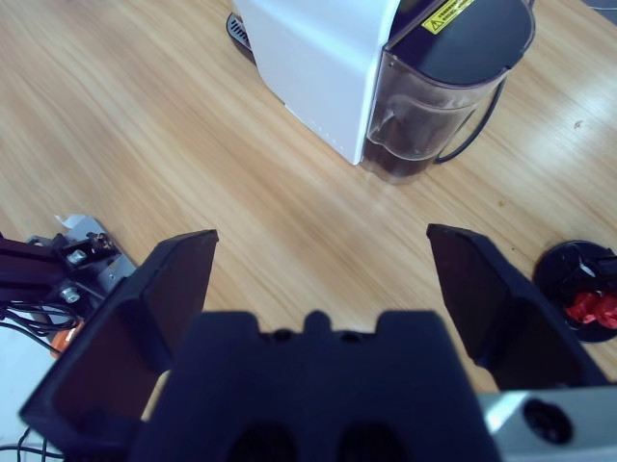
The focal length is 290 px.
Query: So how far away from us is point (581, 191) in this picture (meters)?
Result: approx. 0.334 m
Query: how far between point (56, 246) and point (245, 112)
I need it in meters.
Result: approx. 0.272 m
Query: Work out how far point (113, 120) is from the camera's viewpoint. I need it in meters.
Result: approx. 0.382 m
